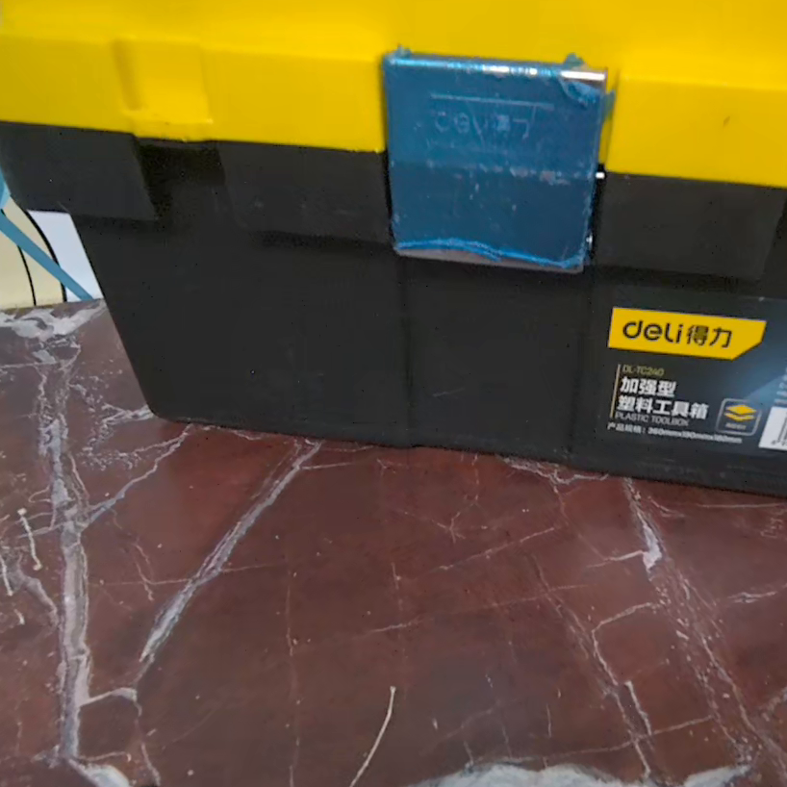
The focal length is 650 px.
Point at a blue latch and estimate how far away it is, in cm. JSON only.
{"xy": [488, 166], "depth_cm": 20.1}
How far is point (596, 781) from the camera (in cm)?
19.6
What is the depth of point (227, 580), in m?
0.246
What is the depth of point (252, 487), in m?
0.282
